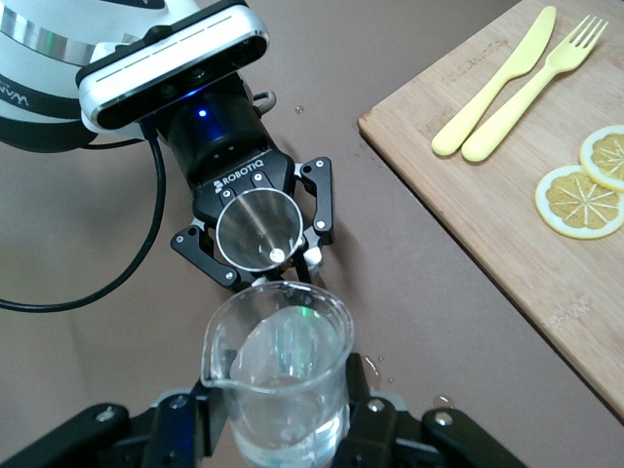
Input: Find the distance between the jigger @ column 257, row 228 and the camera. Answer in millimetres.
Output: 213 mm
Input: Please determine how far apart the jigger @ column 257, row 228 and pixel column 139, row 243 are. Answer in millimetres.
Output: 255 mm
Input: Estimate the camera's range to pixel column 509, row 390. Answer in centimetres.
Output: 26.1 cm
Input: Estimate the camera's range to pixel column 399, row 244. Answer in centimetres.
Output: 32.3 cm
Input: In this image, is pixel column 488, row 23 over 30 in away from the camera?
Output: no
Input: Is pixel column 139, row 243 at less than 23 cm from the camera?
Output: no
